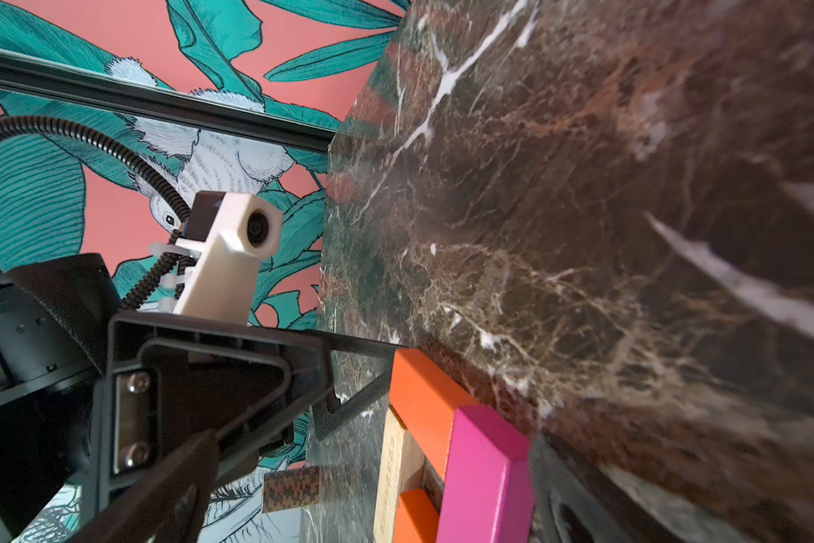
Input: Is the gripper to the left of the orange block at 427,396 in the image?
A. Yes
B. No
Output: A.
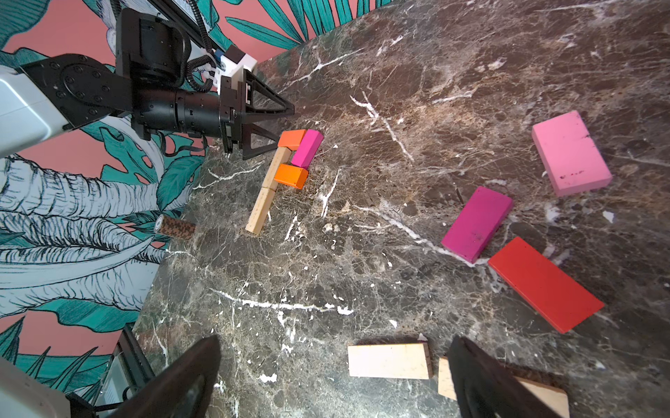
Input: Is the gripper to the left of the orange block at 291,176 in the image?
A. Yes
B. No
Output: B.
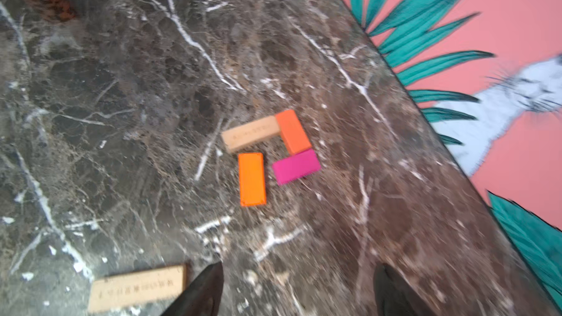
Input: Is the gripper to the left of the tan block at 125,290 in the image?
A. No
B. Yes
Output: A.
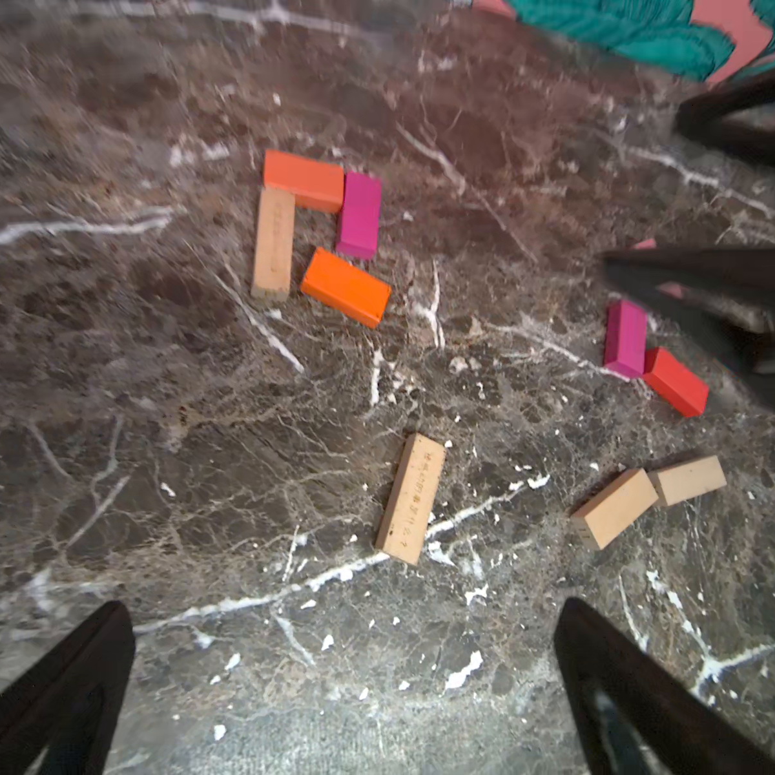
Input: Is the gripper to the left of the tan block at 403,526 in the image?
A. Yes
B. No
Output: A.
